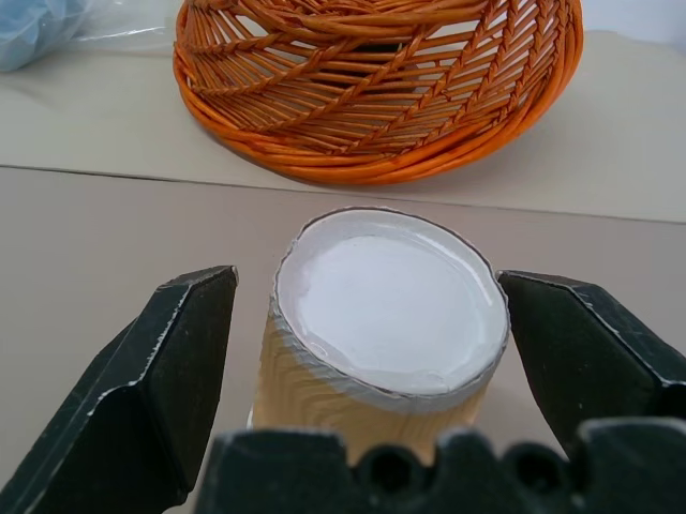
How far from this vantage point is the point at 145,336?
0.06 metres

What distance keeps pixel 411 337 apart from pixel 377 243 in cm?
3.4

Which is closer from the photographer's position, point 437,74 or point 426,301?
point 426,301

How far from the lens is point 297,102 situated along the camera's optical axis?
0.728 ft

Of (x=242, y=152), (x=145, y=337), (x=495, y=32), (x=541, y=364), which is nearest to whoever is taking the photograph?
(x=145, y=337)

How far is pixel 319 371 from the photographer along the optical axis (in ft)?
0.25

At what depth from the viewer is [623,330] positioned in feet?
0.22

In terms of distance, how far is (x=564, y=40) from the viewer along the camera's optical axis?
0.23 m

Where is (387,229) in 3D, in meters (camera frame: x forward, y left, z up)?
(0.115, -0.013, 0.007)

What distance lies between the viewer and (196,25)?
0.778 ft

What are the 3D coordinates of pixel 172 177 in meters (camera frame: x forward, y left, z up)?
(0.236, 0.093, 0.044)

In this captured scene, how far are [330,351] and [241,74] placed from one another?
0.637 feet

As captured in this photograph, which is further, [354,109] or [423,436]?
[354,109]

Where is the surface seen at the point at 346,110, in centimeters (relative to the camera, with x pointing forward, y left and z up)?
(22.4, -0.5, 7.7)

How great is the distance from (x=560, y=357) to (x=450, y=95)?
0.597 feet

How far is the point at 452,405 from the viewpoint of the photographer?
0.252 ft

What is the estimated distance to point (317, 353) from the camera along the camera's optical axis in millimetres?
77

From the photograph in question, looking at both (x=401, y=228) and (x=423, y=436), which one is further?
(x=401, y=228)

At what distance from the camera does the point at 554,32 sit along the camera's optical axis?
0.23 meters

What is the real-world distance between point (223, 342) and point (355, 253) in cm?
3.7

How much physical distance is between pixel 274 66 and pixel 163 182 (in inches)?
3.43

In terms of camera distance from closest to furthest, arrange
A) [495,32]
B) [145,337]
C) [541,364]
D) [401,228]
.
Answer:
[145,337] → [541,364] → [401,228] → [495,32]
